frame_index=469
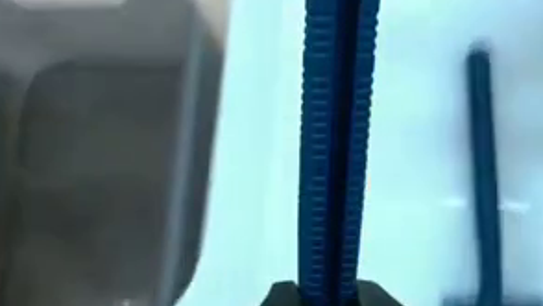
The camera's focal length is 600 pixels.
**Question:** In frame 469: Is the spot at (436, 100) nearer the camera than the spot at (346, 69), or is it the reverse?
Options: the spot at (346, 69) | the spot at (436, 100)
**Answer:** the spot at (346, 69)

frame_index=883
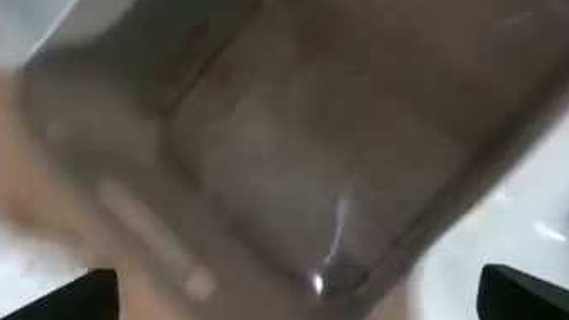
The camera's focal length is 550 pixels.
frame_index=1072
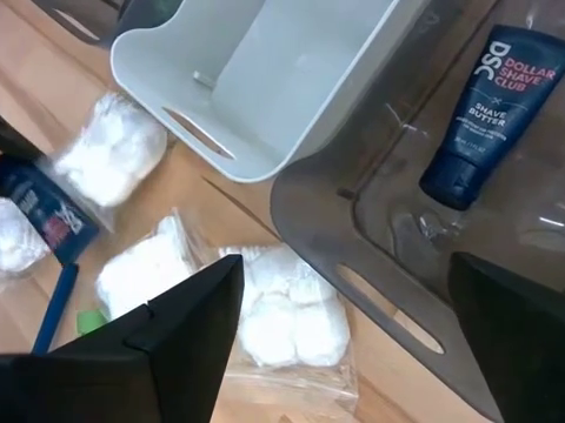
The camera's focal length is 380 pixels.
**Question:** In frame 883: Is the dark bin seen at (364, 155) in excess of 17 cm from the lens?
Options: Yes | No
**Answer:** Yes

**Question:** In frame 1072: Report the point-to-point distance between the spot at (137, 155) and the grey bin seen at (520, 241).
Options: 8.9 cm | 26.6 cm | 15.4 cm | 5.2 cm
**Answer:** 26.6 cm

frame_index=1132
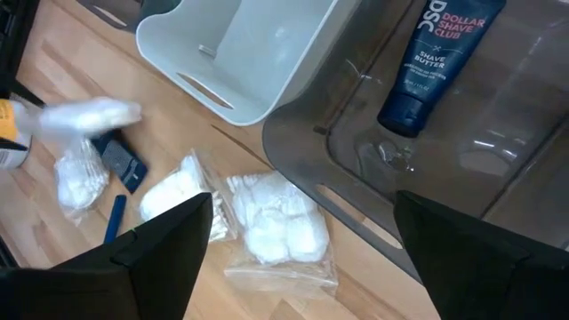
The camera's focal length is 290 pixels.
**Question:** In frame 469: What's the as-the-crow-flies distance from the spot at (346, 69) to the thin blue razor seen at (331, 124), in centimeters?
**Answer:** 0.8 cm

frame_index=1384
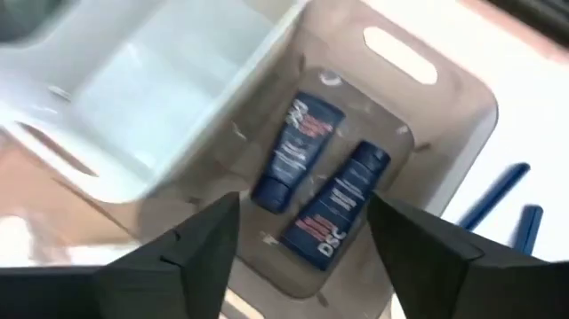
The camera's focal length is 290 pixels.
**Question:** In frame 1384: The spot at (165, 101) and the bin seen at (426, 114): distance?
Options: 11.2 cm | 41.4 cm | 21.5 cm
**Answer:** 21.5 cm

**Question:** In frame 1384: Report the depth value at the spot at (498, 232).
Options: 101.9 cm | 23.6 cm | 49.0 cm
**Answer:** 23.6 cm

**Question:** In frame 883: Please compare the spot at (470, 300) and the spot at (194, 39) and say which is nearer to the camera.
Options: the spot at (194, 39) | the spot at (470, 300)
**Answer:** the spot at (470, 300)

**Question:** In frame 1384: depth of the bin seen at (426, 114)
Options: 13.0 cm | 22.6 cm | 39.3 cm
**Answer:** 22.6 cm

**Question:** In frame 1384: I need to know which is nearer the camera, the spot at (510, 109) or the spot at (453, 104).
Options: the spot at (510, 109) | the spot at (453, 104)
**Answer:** the spot at (453, 104)

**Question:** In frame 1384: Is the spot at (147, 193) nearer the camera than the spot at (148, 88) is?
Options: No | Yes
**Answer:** Yes

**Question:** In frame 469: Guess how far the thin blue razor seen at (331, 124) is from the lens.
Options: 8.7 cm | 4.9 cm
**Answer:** 8.7 cm

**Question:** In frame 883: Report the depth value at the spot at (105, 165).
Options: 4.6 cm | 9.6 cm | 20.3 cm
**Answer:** 20.3 cm

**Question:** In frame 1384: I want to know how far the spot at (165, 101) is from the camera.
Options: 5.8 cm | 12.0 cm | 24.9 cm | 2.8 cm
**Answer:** 24.9 cm

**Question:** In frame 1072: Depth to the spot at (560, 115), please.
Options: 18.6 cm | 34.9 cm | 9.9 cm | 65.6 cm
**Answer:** 18.6 cm

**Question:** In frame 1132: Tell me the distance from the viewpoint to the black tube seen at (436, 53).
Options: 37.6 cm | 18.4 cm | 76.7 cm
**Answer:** 18.4 cm

